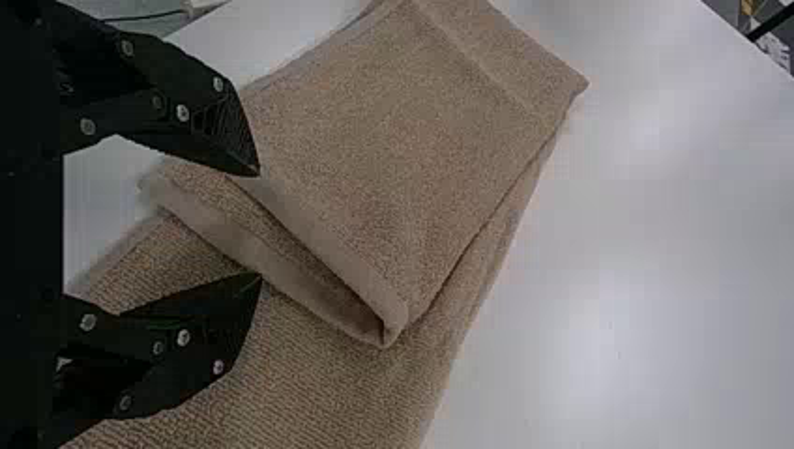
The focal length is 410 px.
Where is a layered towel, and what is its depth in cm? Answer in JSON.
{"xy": [407, 120], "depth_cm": 28.2}
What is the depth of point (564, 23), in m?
0.43
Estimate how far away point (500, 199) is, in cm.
27.6
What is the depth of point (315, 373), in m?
0.19
